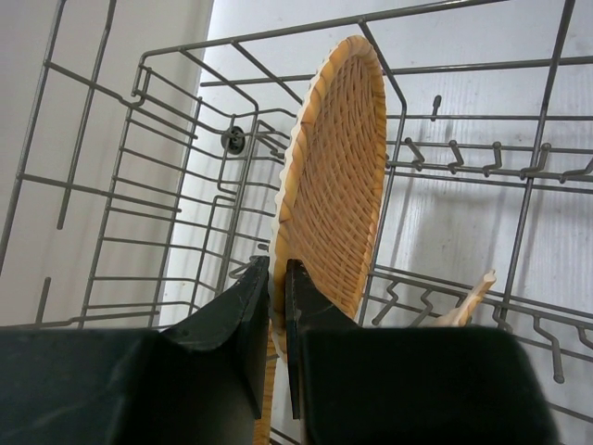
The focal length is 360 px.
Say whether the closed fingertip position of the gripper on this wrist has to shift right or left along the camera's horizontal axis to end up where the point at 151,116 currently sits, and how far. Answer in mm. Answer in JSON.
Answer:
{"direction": "left", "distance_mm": 143}

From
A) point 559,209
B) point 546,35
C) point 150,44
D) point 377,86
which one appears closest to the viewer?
point 377,86

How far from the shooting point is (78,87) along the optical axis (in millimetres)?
423

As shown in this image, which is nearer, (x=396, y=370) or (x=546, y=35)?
(x=396, y=370)

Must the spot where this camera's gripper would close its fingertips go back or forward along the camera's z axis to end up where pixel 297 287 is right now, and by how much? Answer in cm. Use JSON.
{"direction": "back", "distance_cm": 4.2}

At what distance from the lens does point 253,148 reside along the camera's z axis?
0.44 m

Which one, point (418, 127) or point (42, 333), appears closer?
point (42, 333)

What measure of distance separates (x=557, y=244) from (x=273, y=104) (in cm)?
34.9

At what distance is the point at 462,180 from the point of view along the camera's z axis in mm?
337

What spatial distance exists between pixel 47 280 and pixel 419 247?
0.33m

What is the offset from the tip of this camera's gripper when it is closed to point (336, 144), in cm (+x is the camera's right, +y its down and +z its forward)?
(2.6, -6.0, 4.2)

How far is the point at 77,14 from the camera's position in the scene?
1.366ft

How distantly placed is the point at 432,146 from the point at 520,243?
0.12 meters

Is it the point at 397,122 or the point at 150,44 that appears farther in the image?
the point at 150,44

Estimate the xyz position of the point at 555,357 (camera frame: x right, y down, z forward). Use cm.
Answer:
(19.5, 9.8, 27.2)

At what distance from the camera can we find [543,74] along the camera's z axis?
12.57 inches

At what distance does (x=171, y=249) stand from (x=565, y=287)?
45.3 cm

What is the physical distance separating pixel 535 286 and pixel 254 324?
296 mm

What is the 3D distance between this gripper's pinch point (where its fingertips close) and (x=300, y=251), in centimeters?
2.1

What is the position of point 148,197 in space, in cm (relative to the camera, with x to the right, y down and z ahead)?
(-20.7, -4.1, 49.8)

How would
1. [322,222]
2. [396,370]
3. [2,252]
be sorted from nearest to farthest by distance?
[396,370] → [322,222] → [2,252]

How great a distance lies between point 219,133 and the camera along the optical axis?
45.0cm

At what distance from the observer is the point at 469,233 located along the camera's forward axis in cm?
32.7

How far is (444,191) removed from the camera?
1.134 ft

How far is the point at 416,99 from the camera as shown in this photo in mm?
376

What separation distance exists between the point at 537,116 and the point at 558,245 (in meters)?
0.11

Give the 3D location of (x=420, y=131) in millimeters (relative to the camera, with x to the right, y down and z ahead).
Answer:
(124, -98, 368)
